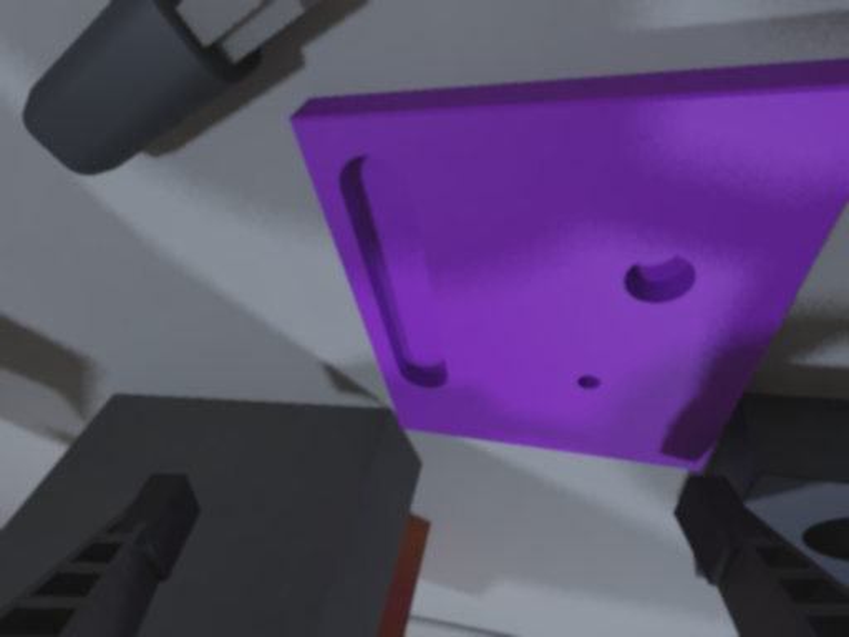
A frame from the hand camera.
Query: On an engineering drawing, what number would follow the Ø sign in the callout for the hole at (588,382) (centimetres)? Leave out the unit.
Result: 0.5
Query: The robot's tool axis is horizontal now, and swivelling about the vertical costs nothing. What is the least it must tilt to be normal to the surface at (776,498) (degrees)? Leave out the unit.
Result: 90
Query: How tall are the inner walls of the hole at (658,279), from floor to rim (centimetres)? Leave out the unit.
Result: 0.6
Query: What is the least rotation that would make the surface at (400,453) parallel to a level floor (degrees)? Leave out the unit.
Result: 90
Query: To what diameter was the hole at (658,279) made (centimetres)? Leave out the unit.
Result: 1.1
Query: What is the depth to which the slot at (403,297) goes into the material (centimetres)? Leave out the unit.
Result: 0.5
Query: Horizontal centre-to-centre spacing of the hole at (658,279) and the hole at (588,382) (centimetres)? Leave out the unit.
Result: 3.1
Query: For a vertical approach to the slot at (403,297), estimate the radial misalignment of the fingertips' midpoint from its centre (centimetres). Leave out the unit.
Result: 3.9
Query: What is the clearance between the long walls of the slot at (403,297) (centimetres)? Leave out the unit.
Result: 1.2
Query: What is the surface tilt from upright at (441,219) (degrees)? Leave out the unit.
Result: 90
